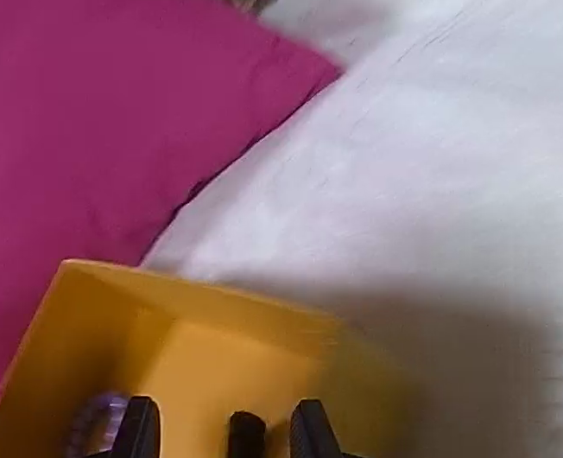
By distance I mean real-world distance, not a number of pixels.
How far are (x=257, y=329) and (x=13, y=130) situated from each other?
24.0 cm

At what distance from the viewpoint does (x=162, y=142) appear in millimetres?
358

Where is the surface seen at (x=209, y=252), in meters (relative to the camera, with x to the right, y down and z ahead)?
(-0.045, 0.015, 0.330)

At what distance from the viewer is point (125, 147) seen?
0.350 metres

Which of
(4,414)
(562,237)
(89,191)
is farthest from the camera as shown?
(89,191)

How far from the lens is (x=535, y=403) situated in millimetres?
162

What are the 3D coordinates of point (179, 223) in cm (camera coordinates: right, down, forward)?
(-7.3, -0.4, 37.4)

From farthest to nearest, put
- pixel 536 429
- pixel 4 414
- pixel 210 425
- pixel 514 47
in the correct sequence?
pixel 514 47
pixel 4 414
pixel 210 425
pixel 536 429

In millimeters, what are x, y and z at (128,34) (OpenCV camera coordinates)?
(-111, -148, 367)

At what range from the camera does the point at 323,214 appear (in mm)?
289

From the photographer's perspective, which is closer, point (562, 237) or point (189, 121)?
point (562, 237)

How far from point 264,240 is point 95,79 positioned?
6.83 inches

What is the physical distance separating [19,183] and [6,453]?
0.178 meters

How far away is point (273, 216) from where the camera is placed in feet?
1.031

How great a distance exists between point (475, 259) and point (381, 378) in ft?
0.267

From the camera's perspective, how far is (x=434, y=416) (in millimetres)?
180

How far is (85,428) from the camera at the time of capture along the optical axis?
0.897 feet

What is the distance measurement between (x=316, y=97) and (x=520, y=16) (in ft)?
0.536

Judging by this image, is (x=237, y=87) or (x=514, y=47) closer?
(x=514, y=47)

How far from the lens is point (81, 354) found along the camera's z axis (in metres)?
0.284

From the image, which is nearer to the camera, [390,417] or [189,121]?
[390,417]

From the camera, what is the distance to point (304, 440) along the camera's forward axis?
0.336 ft
